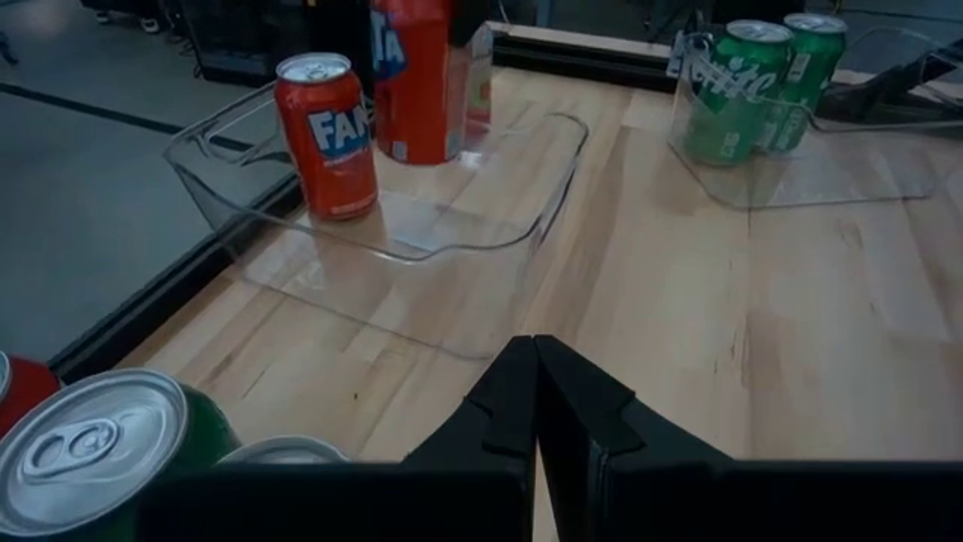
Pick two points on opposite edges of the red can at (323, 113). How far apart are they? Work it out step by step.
True size ~ 12.9 cm
Endpoints: (308, 54), (349, 216)
Size in the image = sqrt((349 - 308)**2 + (216 - 54)**2) = 167 px
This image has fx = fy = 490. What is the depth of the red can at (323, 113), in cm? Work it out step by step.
Depth = focal length * true size / size in the image = 490 * 12.9 / 167 = 37.9 cm
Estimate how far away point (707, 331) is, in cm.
34.2
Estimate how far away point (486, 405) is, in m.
0.072
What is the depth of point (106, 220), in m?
1.792
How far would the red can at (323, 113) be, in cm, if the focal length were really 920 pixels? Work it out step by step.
Depth = focal length * true size / size in the image = 920 * 12.9 / 167 = 71.1 cm
